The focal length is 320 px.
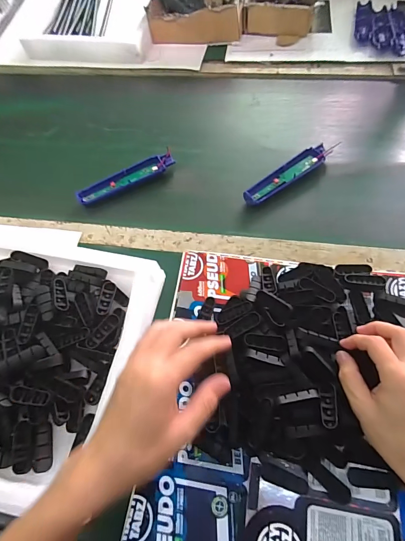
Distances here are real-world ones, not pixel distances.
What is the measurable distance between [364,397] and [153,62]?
0.792 meters

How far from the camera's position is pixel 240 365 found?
358mm

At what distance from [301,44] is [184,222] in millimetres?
531

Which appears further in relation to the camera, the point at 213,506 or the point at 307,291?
the point at 307,291

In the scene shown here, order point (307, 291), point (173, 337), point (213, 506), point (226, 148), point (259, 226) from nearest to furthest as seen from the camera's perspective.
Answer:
point (173, 337), point (213, 506), point (307, 291), point (259, 226), point (226, 148)

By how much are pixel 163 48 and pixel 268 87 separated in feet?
0.871

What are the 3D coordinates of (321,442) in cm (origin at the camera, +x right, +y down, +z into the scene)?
(12.3, 17.6, 32.8)

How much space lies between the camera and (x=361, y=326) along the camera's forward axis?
14.31 inches

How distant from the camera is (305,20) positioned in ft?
2.264

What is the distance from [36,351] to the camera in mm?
380

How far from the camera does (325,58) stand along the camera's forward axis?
0.682 meters

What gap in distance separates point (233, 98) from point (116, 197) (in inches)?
13.02

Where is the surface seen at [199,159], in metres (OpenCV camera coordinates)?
(-0.004, -0.201, 0.574)

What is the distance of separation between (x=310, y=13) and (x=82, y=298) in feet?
2.500

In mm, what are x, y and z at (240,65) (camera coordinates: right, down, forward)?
(85, -453, 695)

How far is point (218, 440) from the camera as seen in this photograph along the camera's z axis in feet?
1.119

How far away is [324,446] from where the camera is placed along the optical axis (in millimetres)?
328

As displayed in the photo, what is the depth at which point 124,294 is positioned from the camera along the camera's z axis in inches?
16.93

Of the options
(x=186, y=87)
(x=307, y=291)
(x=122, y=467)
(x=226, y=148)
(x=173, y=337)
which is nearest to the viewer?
(x=122, y=467)

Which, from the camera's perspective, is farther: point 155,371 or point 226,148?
point 226,148

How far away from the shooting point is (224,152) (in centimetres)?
58.8

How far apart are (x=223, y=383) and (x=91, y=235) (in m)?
0.338

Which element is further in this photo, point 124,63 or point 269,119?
point 124,63
